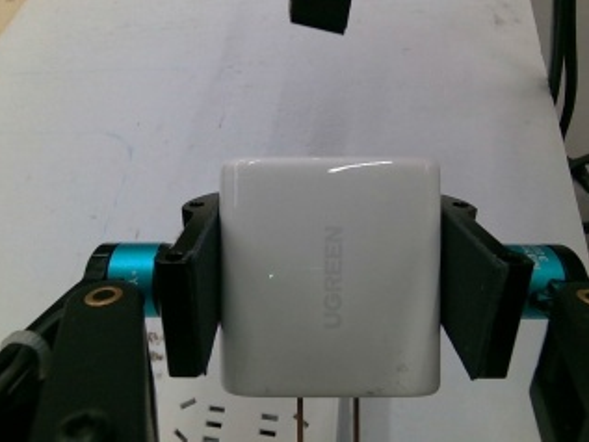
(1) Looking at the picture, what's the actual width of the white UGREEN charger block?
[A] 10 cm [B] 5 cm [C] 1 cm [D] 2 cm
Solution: B
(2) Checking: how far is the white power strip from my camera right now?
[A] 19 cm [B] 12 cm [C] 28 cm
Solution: A
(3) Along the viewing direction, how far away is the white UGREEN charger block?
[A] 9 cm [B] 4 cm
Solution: A
